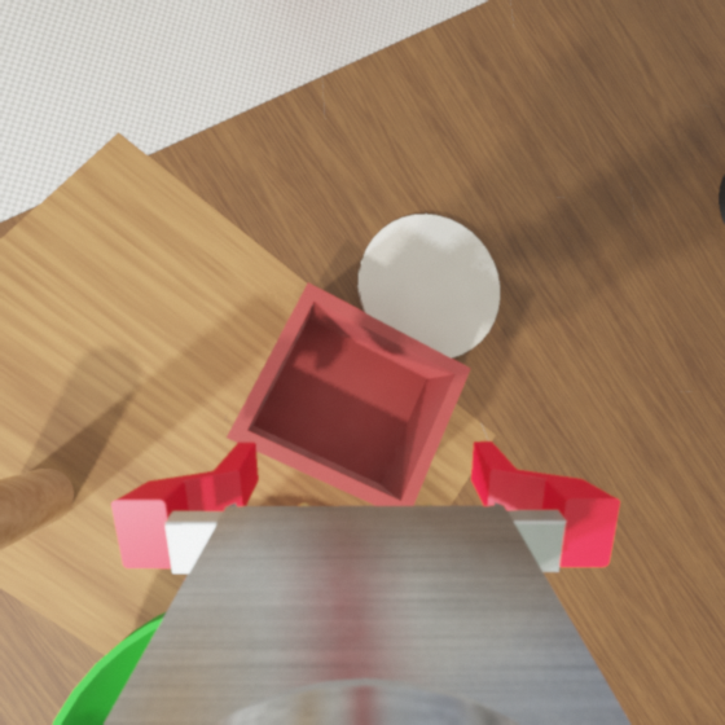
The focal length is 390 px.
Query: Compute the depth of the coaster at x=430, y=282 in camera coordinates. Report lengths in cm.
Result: Looks like 25.5 centimeters.
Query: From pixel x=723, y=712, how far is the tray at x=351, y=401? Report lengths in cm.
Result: Somewhere around 33.9 centimeters.
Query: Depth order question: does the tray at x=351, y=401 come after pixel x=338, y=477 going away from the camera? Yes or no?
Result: yes
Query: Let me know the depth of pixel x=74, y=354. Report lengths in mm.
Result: Estimated at 212 millimeters.
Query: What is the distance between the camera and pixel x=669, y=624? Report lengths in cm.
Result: 26.9 centimeters, roughly.
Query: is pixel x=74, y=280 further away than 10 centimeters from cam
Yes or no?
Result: yes
